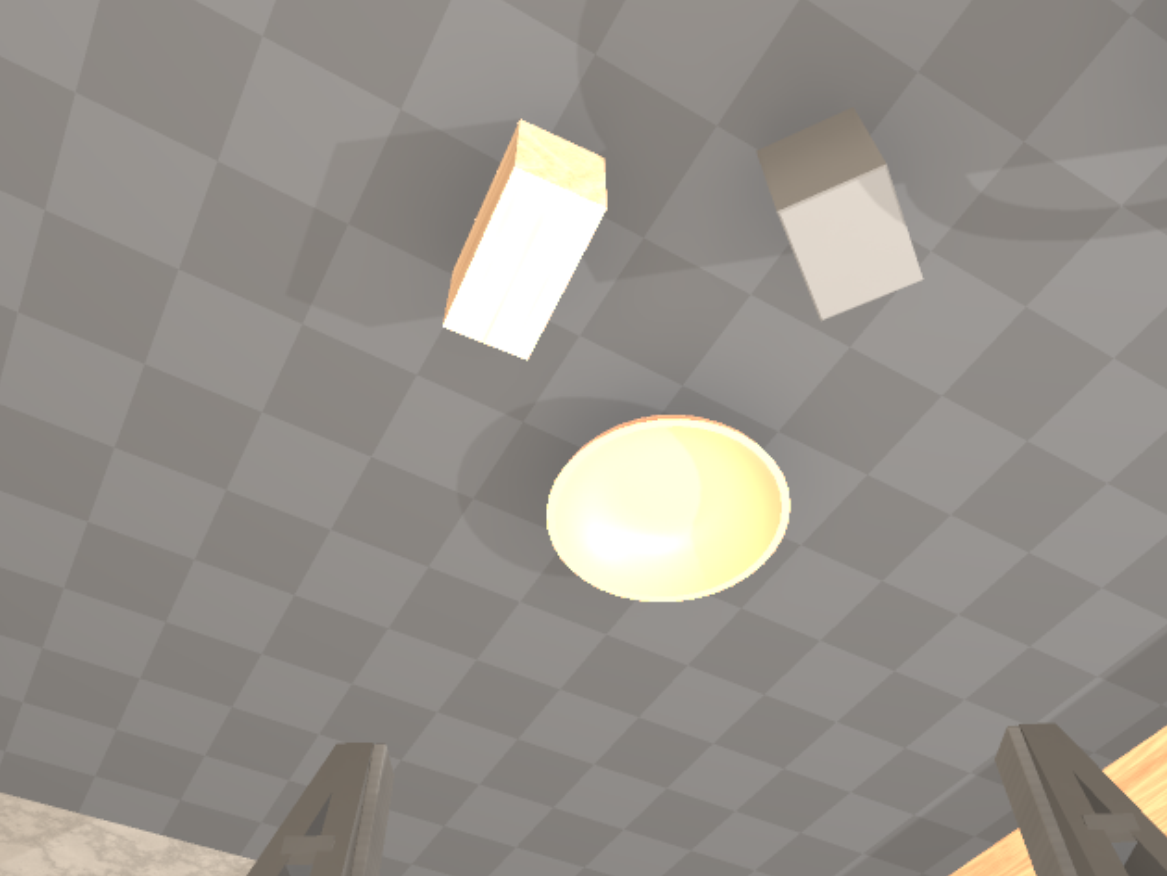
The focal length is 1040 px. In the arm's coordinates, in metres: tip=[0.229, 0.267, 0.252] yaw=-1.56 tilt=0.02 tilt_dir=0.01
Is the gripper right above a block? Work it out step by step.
Block: pixel (527, 239)
Going straight down, the gripper lands at: (625, 87)
Gap right in the picture ≈ -0.029 m
Gap up in the picture ≈ -0.030 m
Picture right, in the arm's axes = (cos(yaw), sin(yaw)) = (cos(-1.56), sin(-1.56)) = (0.011, -1.000)
Picture up, in the arm's axes = (-sin(yaw), cos(yaw)) = (1.000, 0.011)
Move = gap right · picture right + gap up · picture up = -0.029 · (0.011, -1.000) + (-0.030) · (1.000, 0.011) = (-0.030, 0.029) m
New position = tip + move = (0.229, 0.267) + (-0.030, 0.029) = (0.199, 0.296) m
Distance to move = √((-0.030)² + 0.029²) = 0.042 m
Lined up (within 0.02 m)? 0.042 ≥ 0.02, so no
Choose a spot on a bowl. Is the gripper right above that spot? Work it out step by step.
Bowl: pixel (667, 508)
Going straight down, the gripper lands at: (625, 87)
Gap right in the picture ≈ 0.015 m
Gap up in the picture ≈ -0.158 m
Picture right, in the arm's axes = (cos(yaw), sin(yaw)) = (cos(-1.56), sin(-1.56)) = (0.011, -1.000)
Picture up, in the arm's axes = (-sin(yaw), cos(yaw)) = (1.000, 0.011)
Move = gap right · picture right + gap up · picture up = 0.015 · (0.011, -1.000) + (-0.158) · (1.000, 0.011) = (-0.158, -0.017) m
New position = tip + move = (0.229, 0.267) + (-0.158, -0.017) = (0.071, 0.250) m
Distance to move = √((-0.158)² + (-0.017)²) = 0.159 m
Lined up (within 0.02 m)? 0.159 ≥ 0.02, so no
